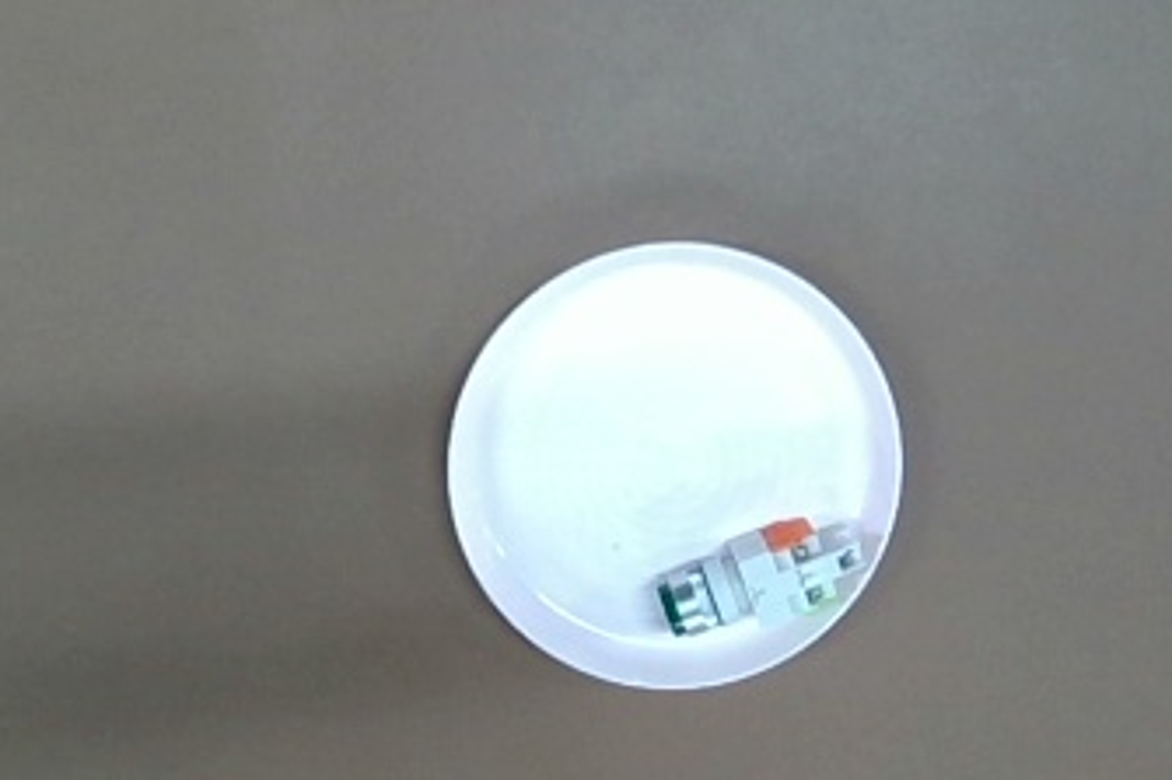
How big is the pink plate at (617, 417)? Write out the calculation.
Actual span ≈ 18.6 cm
Opposite edges: (449, 466), (904, 466)
Apparent span = 904 − 449 = 455 px
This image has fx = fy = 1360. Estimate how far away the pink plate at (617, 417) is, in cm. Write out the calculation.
Distance from the camera = focal length × actual span / apparent span = 1360 × 18.6 / 455 = 55.6 cm
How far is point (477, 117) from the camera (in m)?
0.540
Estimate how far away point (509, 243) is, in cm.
55.0
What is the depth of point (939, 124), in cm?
54.1
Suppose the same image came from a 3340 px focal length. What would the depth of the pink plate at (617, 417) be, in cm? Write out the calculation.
Distance from the camera = focal length × actual span / apparent span = 3340 × 18.6 / 455 = 136.5 cm
